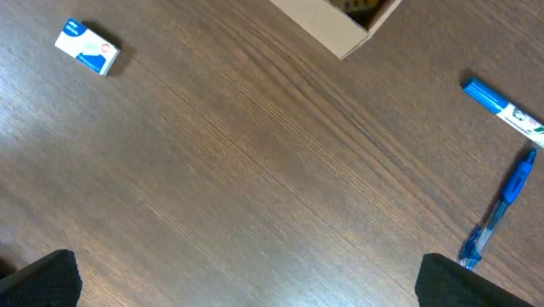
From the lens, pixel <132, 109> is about 339 mm away.
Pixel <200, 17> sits 331 mm from the camera.
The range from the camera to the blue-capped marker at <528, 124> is 332 mm.
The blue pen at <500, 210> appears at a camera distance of 347 mm.
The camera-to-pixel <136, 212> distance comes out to 349 mm.
